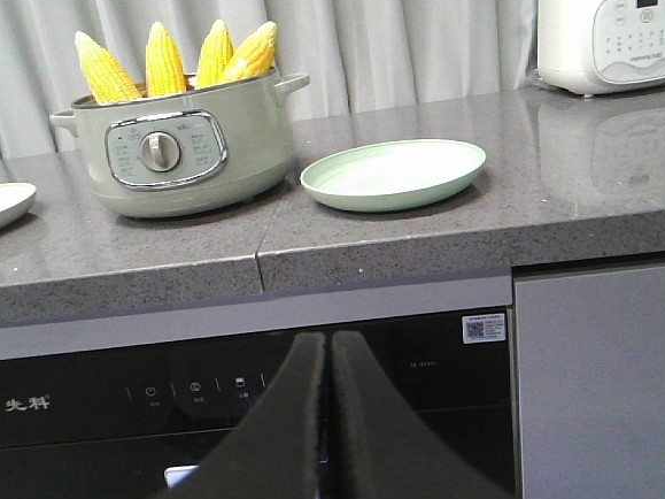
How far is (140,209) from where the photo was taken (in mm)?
611

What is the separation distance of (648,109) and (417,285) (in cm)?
47.6

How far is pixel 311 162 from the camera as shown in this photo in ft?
2.592

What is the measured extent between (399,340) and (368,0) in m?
0.711

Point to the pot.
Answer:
[175, 145]

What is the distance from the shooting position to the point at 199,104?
571 millimetres

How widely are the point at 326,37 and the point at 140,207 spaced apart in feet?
1.909

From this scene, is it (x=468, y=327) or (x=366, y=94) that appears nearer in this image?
(x=468, y=327)

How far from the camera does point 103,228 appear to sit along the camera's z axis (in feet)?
2.146

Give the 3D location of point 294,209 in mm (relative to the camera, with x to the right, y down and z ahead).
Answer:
(-41, -43, 613)

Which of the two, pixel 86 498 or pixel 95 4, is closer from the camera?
pixel 86 498

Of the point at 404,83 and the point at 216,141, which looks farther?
the point at 404,83

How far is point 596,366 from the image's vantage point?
0.558 metres

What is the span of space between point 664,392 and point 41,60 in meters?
1.156

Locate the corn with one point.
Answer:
(164,68)

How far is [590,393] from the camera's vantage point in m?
0.572

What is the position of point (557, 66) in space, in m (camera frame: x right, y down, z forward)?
(0.360, -0.294, 0.915)

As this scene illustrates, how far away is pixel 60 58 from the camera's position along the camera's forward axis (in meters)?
1.080

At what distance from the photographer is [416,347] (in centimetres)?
56.3
